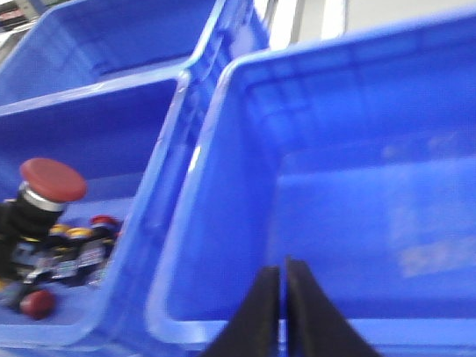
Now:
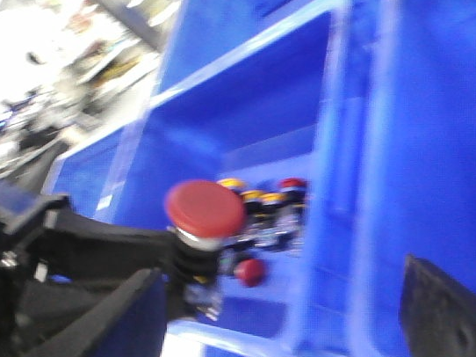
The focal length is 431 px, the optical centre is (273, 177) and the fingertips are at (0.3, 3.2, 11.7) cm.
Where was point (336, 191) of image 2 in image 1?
[154, 212]
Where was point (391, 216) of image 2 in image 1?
[195, 229]
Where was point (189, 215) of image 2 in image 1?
[39, 176]
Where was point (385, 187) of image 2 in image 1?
[194, 207]
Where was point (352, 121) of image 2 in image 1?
[177, 162]
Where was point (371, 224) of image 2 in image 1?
[179, 230]
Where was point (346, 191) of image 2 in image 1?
[161, 213]
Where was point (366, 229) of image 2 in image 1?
[175, 233]
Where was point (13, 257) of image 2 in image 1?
out of view
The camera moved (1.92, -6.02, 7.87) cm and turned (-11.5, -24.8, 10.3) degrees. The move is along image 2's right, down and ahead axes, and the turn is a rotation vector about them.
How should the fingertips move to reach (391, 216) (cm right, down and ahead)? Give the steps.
Same point in image 1: (195, 229)
Lens distortion: small
Without the rotation = (195, 229) rotated by (11.5, 24.8, -10.3) degrees = (387, 137)
Disparity in y = 137 - 216 = -79 px
Pixels from centre = 137 - 177 = -40 px
Depth = (focal length * move down - pixels from centre * move ahead) / disparity = (431 * (-6.02) - (-40) * 7.87) / (-79) = (-2594.62 - (-314.8)) / (-79) = -2279.82 / (-79) = 28.9 cm
Right of the camera = (x - centre x) * depth / focal length = (391 - 273) * 28.9 / 431 = 7.9 cm
Down from the camera = (y - centre y) * depth / focal length = (216 - 177) * 28.9 / 431 = 2.6 cm
Offset = (right, down, depth) - fingertips = (7.9, 2.6, 28.9) - (0.3, 3.2, 11.7) = (7.6, -0.6, 17.2) cm
Would the fingertips close on that exact spot? no
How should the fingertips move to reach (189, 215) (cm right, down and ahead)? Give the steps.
Same point in image 1: (39, 176)
Lens distortion: small
Without the rotation = (39, 176) rotated by (11.5, 24.8, -10.3) degrees = (239, 115)
Disparity in y = 115 - 215 = -100 px
Pixels from centre = 115 - 177 = -62 px
Depth = (focal length * move down - pixels from centre * move ahead) / disparity = (431 * (-6.02) - (-62) * 7.87) / (-100) = (-2594.62 - (-487.94)) / (-100) = -2106.68 / (-100) = 21.1 cm
Right of the camera = (x - centre x) * depth / focal length = (189 - 273) * 21.1 / 431 = -4.1 cm
Down from the camera = (y - centre y) * depth / focal length = (215 - 177) * 21.1 / 431 = 1.9 cm
Offset = (right, down, depth) - fingertips = (-4.1, 1.9, 21.1) - (0.3, 3.2, 11.7) = (-4.4, -1.3, 9.4) cm
Would the fingertips close on that exact spot? no
